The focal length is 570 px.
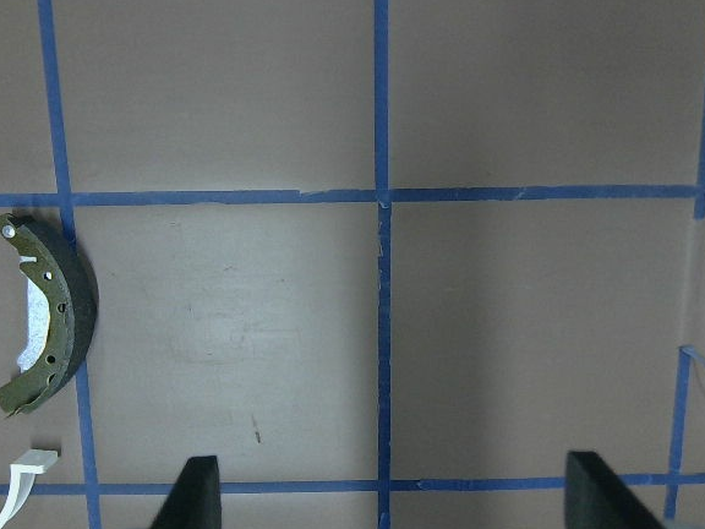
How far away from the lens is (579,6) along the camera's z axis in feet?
1.342

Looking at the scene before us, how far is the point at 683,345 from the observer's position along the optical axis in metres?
0.456

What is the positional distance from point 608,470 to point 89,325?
15.80 inches

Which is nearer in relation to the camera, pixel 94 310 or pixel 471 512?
pixel 94 310

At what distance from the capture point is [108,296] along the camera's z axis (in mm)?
440

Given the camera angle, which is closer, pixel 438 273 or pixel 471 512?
pixel 438 273

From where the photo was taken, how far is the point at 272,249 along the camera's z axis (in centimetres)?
43.6

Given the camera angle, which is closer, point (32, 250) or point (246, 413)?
point (32, 250)

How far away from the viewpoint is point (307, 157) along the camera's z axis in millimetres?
424

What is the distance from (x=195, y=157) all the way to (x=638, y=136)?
331 mm

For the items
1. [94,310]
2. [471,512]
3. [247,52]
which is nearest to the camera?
[247,52]

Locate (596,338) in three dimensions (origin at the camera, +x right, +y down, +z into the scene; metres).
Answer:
(0.194, 0.059, 0.454)

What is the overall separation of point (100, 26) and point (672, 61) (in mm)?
416

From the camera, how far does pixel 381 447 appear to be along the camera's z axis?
1.530 ft

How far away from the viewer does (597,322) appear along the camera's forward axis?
0.451 meters

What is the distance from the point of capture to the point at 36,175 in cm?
42.3

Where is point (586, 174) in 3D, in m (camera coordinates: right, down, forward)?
(0.177, -0.068, 0.431)

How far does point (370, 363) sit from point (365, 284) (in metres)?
0.064

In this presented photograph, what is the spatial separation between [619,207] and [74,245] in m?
0.418

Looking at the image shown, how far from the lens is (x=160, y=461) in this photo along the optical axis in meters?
0.465

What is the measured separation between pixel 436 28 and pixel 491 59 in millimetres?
46

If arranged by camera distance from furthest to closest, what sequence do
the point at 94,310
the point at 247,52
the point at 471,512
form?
1. the point at 471,512
2. the point at 94,310
3. the point at 247,52

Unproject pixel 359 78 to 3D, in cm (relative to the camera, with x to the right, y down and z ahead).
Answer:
(0.5, -13.6, 41.5)
